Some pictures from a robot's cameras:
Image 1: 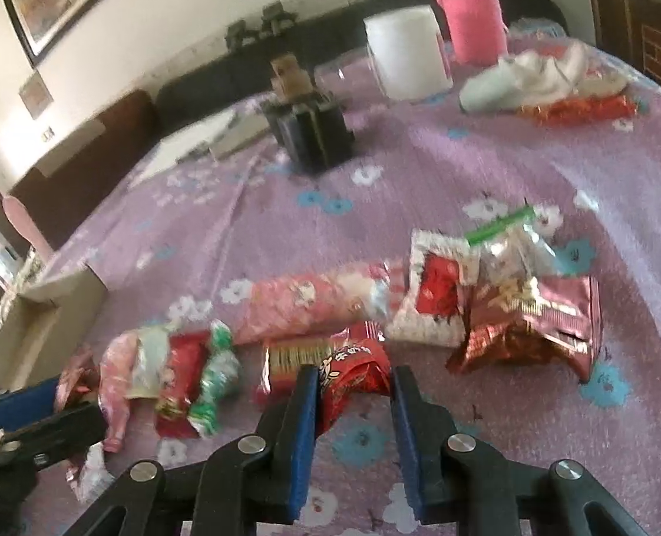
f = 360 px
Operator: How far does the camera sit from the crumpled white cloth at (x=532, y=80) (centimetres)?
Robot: 24.1 cm from the camera.
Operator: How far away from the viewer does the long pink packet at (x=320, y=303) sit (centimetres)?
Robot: Maybe 17.9 cm.
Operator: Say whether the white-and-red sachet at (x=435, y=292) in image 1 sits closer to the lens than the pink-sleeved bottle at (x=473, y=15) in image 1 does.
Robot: Yep.
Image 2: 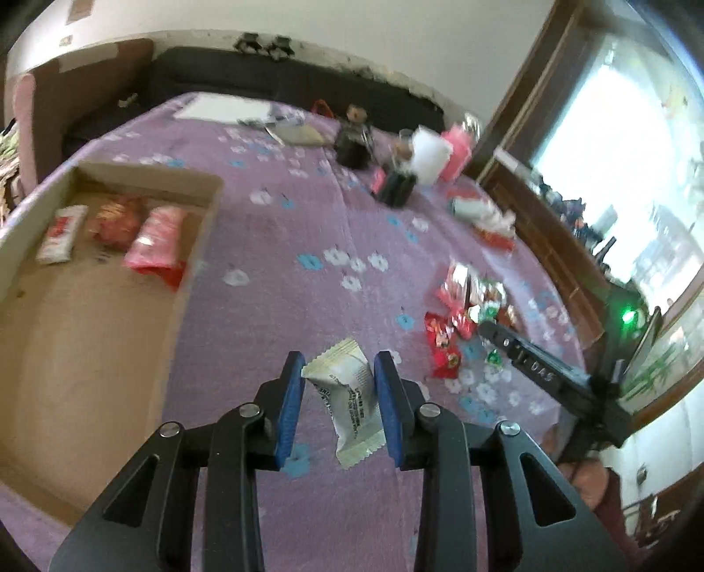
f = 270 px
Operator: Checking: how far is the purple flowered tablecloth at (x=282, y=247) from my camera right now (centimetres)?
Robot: Depth: 25.3 cm.
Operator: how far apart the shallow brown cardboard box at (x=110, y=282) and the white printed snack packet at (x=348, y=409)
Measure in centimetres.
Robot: Estimated: 19.7 cm.
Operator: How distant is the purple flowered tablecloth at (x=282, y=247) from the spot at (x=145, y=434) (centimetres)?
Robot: Around 19.8 cm.
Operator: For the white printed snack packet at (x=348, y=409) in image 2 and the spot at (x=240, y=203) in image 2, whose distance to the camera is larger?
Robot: The spot at (x=240, y=203) in image 2.
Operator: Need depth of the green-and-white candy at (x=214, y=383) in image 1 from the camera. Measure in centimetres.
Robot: Roughly 16.4 cm.
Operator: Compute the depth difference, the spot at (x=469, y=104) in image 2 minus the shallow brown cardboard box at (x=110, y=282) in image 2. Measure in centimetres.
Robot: The spot at (x=469, y=104) in image 2 is 123.6 cm farther back.
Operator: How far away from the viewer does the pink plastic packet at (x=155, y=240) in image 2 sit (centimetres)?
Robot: Around 17.7 cm.
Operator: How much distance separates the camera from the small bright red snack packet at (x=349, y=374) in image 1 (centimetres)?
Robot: It's roughly 10.8 cm from the lens.
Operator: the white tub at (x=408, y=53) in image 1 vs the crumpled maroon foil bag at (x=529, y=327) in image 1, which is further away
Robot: The white tub is further.
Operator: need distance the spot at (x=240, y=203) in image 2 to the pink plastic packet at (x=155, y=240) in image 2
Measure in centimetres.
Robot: Best guess: 11.7 cm.
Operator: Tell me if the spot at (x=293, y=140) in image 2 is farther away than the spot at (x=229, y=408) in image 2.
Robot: Yep.
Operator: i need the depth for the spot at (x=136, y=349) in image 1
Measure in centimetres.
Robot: It's roughly 21.3 cm from the lens.
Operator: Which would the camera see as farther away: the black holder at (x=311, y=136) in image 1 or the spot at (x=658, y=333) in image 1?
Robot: Looks like the black holder at (x=311, y=136) in image 1.
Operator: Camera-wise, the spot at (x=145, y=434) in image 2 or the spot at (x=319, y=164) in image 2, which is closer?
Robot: The spot at (x=145, y=434) in image 2, I think.
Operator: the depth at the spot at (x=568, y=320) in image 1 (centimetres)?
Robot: Roughly 11.7 cm from the viewpoint.
